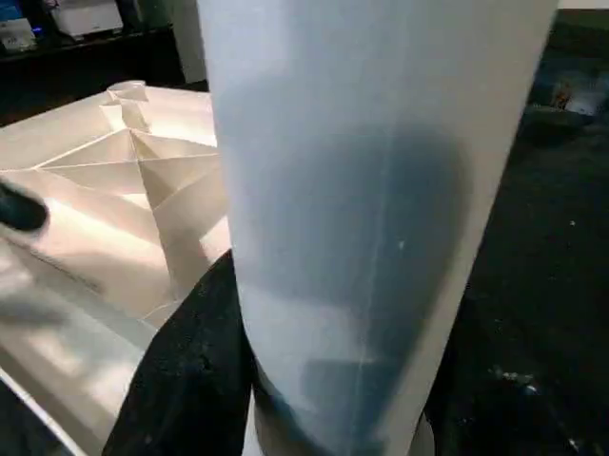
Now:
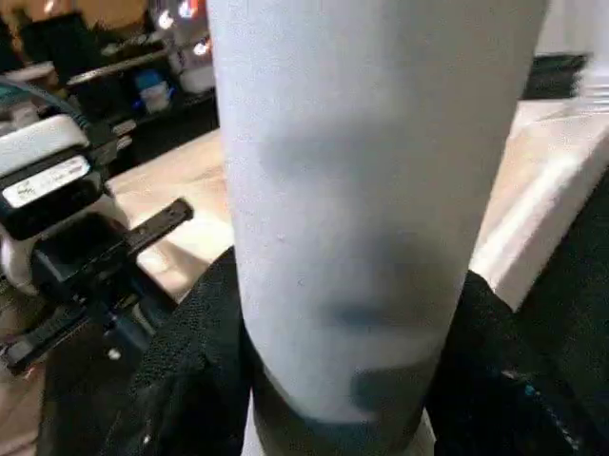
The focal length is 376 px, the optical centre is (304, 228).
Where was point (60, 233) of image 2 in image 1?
out of view
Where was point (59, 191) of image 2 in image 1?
out of view
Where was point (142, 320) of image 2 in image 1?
out of view
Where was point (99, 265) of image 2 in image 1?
out of view
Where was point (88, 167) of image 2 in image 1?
out of view
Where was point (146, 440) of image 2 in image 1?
on the gripper
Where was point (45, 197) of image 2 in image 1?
out of view
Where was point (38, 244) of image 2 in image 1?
out of view
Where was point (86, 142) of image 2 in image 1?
out of view
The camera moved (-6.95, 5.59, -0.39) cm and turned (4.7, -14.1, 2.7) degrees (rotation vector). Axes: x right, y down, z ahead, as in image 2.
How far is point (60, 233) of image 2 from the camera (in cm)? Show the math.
Match in image 1: out of view, so can't triangulate
Estimated depth ≈ 20.9 cm
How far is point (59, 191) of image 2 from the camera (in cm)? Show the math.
Match in image 1: out of view, so can't triangulate
Estimated depth ≈ 17.5 cm
